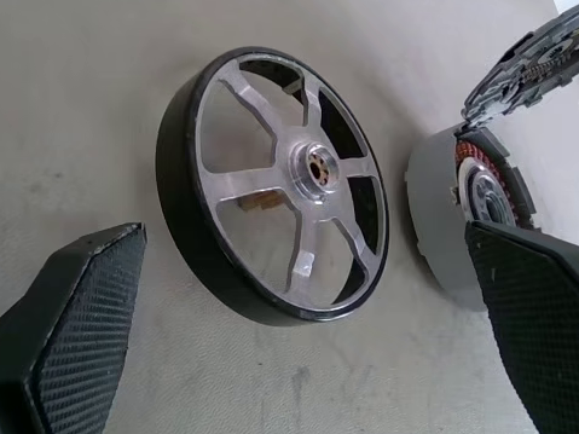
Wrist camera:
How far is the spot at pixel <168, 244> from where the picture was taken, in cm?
13.1 cm.
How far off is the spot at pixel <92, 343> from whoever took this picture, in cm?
7.1 cm.
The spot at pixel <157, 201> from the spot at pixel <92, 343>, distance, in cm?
6.6 cm.
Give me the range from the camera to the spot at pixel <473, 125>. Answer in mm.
236 mm.
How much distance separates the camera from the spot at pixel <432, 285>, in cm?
22.9 cm.
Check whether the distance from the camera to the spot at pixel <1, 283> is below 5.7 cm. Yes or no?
No.
